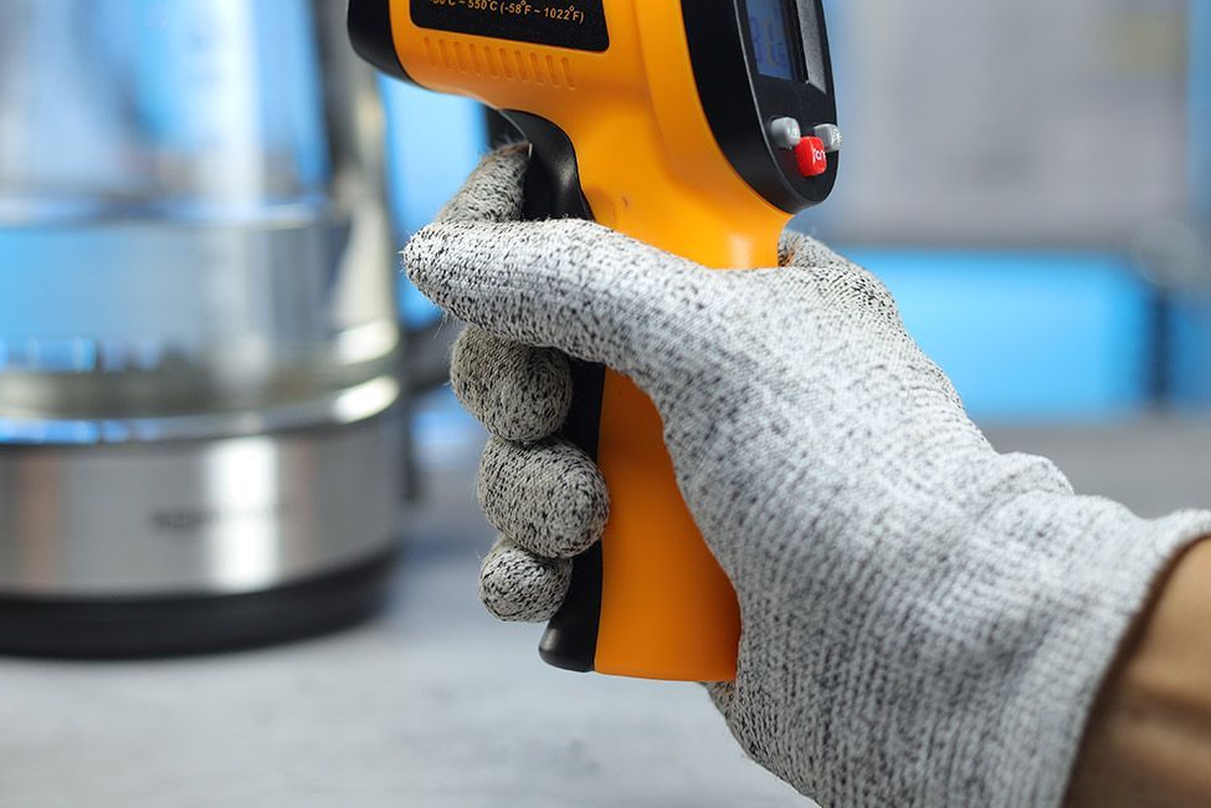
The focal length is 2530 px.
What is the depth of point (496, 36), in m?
0.529
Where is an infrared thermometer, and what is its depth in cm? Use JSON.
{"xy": [622, 149], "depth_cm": 52.3}
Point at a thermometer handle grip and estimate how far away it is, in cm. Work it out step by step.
Position in the image: (648, 516)
Endpoints: (543, 119), (666, 678)
Size in pixels = √((666 − 543)² + (678 − 119)²) = 572 px
Physical size ≈ 11.6 cm
Depth = focal length × physical size / size in pixels = 2530 × 11.6 / 572 = 51.3 cm
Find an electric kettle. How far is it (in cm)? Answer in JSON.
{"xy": [119, 200], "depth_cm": 66.6}
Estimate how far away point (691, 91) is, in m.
0.511
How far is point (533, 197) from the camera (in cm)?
54.6
